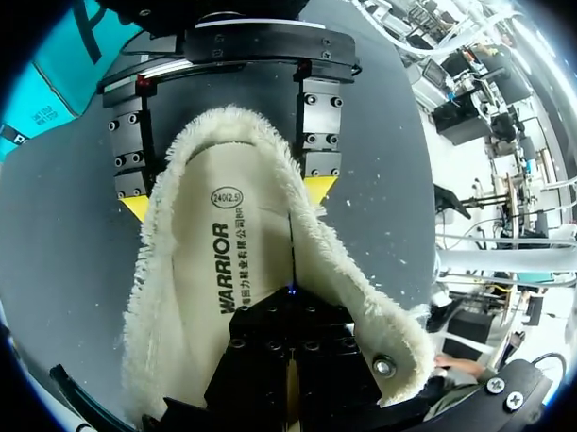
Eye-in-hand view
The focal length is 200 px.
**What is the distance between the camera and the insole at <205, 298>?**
around 91 mm

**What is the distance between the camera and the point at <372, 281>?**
around 159 mm

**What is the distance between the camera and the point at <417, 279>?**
around 183 mm

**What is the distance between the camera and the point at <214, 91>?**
around 130 mm

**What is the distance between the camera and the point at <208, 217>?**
around 98 mm

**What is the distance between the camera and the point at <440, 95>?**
around 1159 mm

